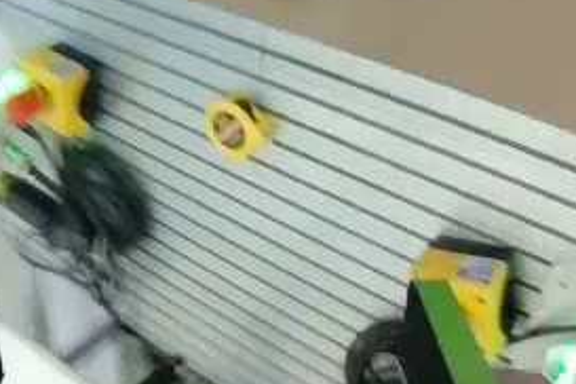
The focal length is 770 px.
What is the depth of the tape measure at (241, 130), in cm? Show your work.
Physical size ≈ 5.9 cm
Endpoints: (213, 102), (258, 147)
Apparent size = √((258 − 213)² + (147 − 102)²) = 64 px
Depth = focal length × physical size / apparent size = 770 × 5.9 / 64 = 71.0 cm
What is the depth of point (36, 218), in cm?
100.5
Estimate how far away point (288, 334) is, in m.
0.81
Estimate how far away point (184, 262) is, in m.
0.89
